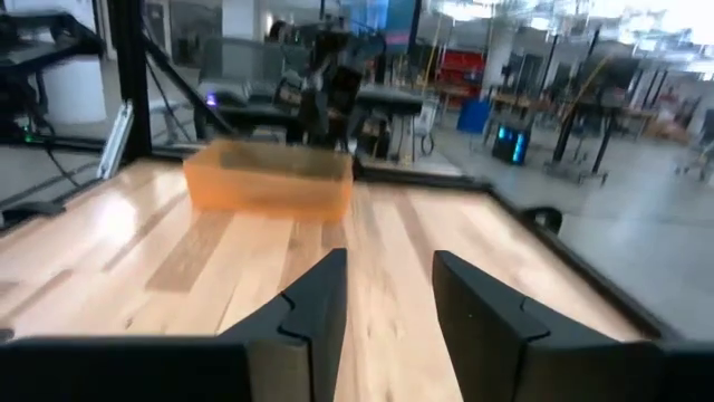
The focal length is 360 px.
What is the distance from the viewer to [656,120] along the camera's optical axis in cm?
488.2

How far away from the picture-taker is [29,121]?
0.694 meters

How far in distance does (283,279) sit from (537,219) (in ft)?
1.555

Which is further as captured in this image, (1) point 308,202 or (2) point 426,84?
(2) point 426,84

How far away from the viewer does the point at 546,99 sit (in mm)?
4827

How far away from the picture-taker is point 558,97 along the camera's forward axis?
4528 millimetres

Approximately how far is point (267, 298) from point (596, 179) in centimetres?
535.1

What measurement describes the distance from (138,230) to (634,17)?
599.6cm

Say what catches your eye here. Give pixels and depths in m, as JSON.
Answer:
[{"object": "tray", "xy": [269, 178], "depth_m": 0.530}]

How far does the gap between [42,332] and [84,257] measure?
118mm

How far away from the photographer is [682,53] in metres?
4.612

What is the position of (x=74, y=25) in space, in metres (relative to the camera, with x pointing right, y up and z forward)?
(-0.620, 0.390, 0.786)

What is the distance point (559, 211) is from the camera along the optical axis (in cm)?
64.9

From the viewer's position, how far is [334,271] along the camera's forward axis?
8.8 cm

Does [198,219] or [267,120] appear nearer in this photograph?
[198,219]

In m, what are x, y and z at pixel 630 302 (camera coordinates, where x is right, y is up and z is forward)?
(0.330, -0.119, 0.433)

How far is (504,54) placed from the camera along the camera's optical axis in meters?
4.846

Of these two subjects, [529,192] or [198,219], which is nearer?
[198,219]
